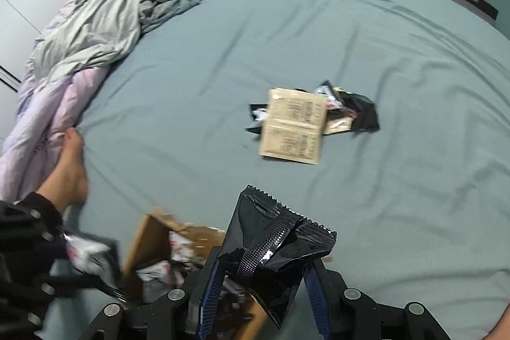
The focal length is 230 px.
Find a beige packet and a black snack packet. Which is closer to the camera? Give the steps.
Beige packet: pixel (292, 129), depth ≈ 28.3 cm
Black snack packet: pixel (268, 246), depth ≈ 9.5 cm
Depths: 9.5 < 28.3
Closer: black snack packet
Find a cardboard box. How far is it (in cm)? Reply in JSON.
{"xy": [150, 244], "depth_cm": 25.1}
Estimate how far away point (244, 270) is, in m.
0.09
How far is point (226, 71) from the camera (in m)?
0.40
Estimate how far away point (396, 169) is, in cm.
25.7
